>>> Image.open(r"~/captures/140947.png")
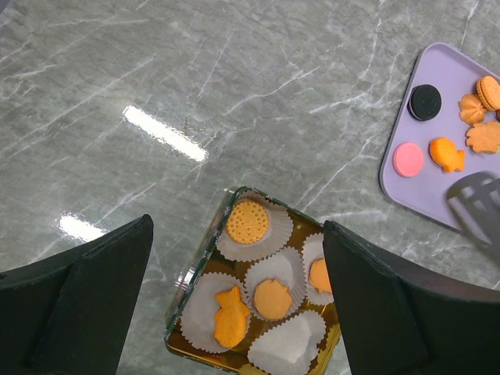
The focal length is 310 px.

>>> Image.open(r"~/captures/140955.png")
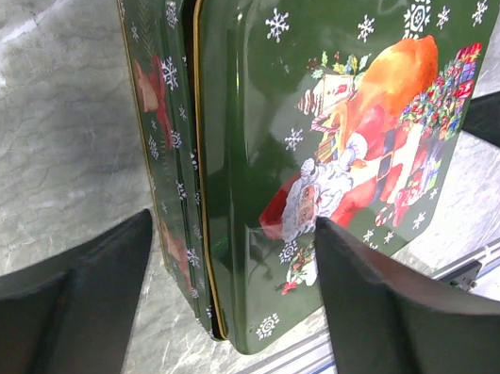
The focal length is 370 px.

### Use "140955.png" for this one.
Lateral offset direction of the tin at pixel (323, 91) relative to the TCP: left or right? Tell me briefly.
The tin at pixel (323, 91)? right.

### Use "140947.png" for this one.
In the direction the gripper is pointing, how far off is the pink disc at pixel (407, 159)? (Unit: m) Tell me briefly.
0.200 meters along the approach axis.

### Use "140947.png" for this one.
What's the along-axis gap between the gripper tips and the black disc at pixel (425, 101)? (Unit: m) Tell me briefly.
About 0.256 meters, forward only.

